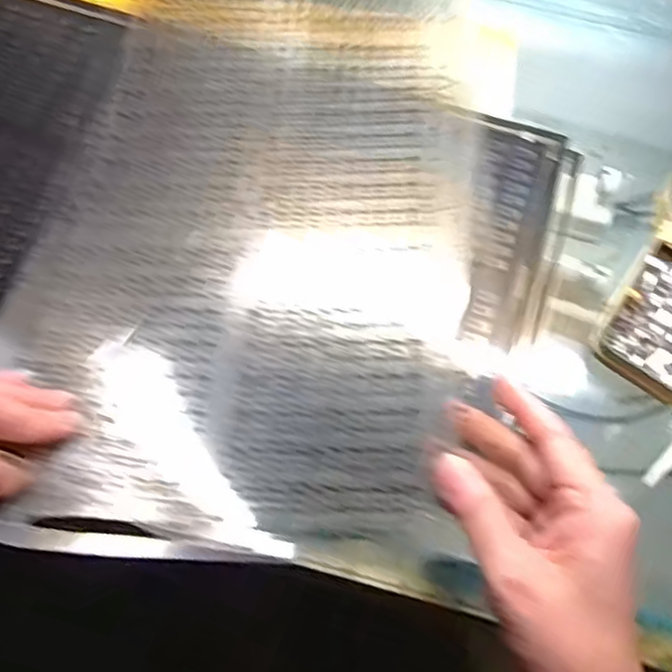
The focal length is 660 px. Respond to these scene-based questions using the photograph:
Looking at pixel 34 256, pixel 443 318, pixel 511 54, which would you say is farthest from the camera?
pixel 511 54

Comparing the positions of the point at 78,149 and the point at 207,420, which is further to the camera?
the point at 78,149

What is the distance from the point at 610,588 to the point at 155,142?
35.8 centimetres

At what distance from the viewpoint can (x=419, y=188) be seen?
15.53 inches

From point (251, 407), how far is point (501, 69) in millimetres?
283

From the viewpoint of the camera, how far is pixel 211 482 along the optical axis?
1.128 feet

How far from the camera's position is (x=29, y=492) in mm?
319

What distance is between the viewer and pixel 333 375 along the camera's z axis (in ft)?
1.181

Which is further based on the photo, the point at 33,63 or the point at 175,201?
the point at 33,63

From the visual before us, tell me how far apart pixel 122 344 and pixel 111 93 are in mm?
186

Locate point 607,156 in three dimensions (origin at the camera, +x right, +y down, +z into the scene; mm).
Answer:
(280, -185, 645)

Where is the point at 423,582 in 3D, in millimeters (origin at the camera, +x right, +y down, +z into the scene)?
(44, 119, 339)

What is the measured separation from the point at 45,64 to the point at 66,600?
1.145 ft

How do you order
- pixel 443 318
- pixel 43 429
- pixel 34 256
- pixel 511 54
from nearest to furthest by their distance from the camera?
pixel 43 429, pixel 443 318, pixel 34 256, pixel 511 54

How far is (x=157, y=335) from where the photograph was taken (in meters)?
0.373

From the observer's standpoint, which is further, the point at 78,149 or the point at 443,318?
the point at 78,149

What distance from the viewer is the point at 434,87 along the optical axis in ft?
1.394

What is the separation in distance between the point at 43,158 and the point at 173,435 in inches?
8.15

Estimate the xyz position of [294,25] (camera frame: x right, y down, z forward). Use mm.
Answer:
(-29, -222, 455)

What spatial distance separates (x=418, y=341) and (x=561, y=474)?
105 millimetres

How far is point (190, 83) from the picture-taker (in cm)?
44.3

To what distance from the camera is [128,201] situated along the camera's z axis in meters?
0.412

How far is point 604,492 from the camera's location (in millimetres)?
280
